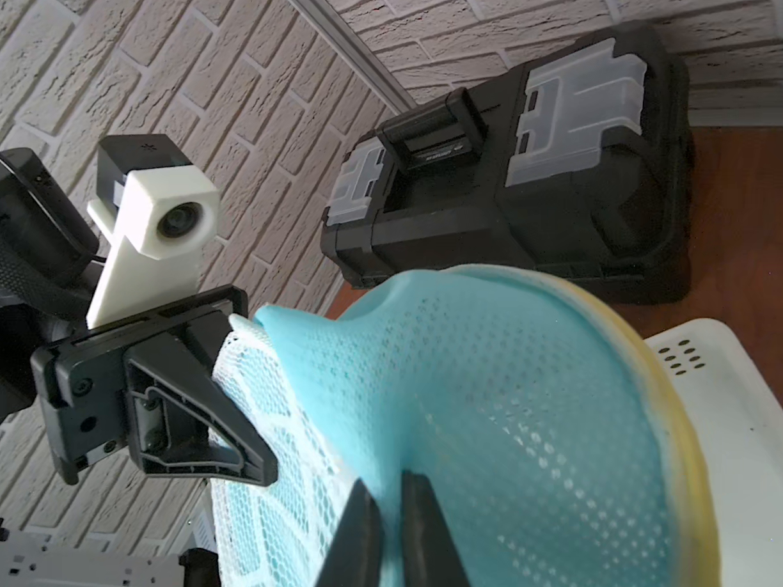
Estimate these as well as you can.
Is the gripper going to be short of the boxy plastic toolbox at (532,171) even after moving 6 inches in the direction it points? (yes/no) Yes
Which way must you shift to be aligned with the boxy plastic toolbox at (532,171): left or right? right
